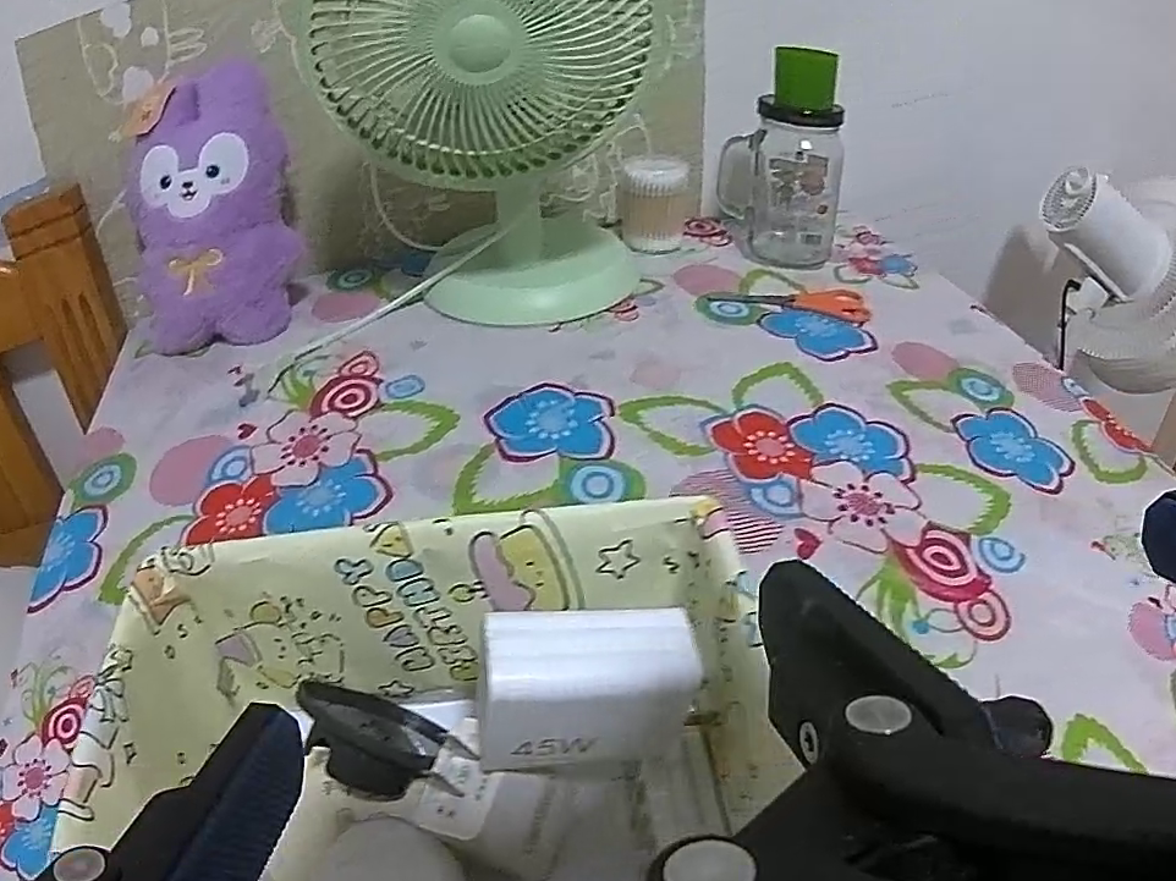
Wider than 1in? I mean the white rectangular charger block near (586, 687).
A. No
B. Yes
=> B
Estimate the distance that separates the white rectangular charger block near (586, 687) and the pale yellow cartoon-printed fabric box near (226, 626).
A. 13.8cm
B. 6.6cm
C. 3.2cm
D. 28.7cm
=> A
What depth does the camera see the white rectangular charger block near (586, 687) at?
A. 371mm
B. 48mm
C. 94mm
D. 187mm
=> D
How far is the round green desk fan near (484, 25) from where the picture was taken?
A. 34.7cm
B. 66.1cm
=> A
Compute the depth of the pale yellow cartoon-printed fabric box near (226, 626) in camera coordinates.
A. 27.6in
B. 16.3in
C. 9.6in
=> C
